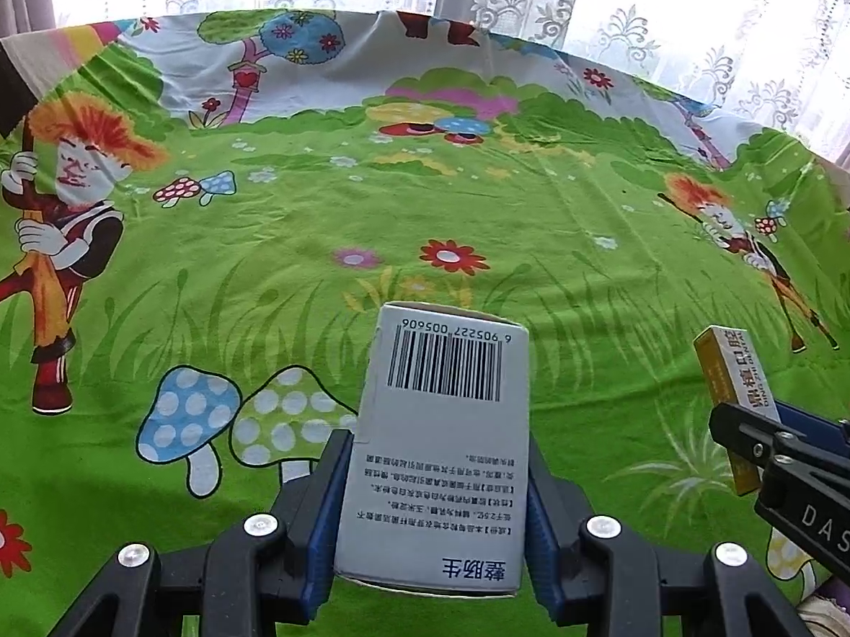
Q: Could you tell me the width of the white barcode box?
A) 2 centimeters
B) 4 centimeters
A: B) 4 centimeters
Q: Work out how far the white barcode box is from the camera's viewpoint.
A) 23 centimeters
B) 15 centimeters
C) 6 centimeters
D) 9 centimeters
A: D) 9 centimeters
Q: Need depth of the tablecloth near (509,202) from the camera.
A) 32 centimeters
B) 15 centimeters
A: A) 32 centimeters
